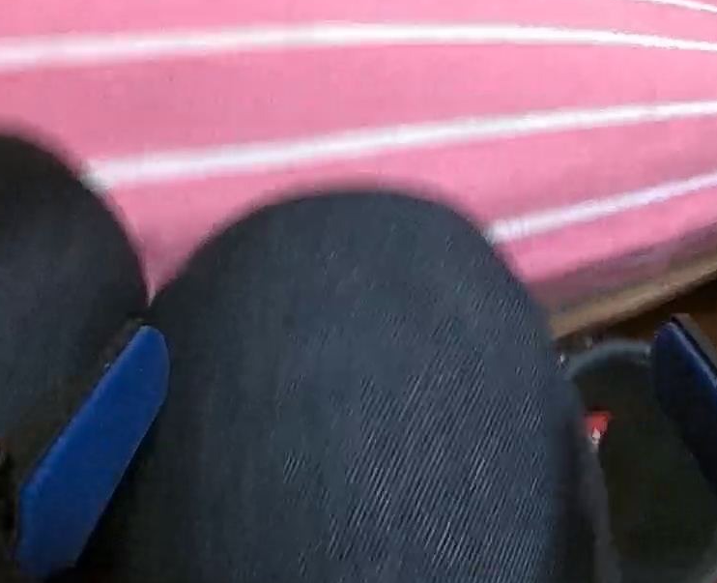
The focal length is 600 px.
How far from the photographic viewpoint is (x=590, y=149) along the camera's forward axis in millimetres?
386

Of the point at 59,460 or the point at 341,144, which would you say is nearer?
the point at 59,460

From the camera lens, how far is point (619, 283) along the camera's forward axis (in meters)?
0.553

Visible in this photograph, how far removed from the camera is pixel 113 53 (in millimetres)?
273

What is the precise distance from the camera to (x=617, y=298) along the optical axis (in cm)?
61.6

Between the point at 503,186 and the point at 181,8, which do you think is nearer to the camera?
the point at 181,8

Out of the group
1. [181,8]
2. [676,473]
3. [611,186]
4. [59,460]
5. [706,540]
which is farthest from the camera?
[676,473]

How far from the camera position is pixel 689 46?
17.96 inches

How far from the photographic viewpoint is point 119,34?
276mm

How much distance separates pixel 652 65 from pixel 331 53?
0.917 ft

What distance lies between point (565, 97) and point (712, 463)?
346mm

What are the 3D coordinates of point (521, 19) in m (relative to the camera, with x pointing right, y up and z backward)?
(0.116, 0.192, -0.381)

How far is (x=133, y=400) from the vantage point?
3.97 inches

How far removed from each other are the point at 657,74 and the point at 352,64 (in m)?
0.270

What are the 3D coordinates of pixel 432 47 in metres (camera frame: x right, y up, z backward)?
(0.045, 0.149, -0.342)

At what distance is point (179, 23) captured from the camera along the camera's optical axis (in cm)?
29.0

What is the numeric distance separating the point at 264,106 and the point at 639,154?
0.287 metres

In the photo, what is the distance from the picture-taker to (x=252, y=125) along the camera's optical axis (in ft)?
0.977

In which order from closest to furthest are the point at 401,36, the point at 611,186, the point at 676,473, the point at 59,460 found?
the point at 59,460 < the point at 401,36 < the point at 611,186 < the point at 676,473

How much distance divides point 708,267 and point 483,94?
53.8 centimetres

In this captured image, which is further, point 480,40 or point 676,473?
point 676,473

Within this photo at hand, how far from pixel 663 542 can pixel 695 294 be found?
628mm

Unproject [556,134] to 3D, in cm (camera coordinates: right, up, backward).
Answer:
(13.2, 10.2, -37.2)
